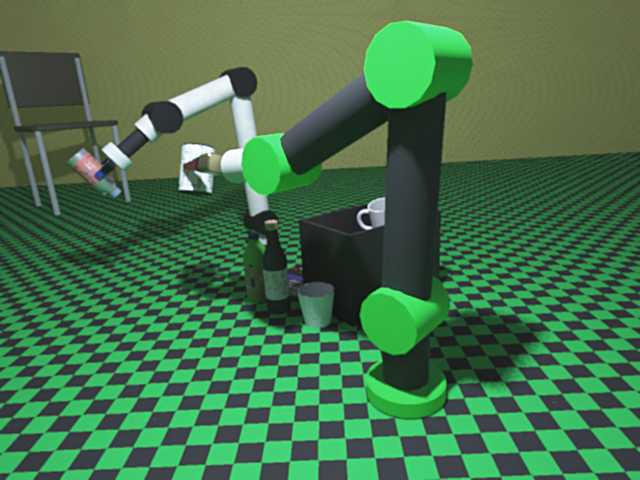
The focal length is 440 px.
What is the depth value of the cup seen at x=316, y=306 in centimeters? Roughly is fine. 100 centimeters
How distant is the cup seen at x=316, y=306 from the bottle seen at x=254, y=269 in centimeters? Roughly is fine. 23 centimeters
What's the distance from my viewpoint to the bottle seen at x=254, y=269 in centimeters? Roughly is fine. 115 centimeters
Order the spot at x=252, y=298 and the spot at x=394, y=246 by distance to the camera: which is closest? the spot at x=394, y=246
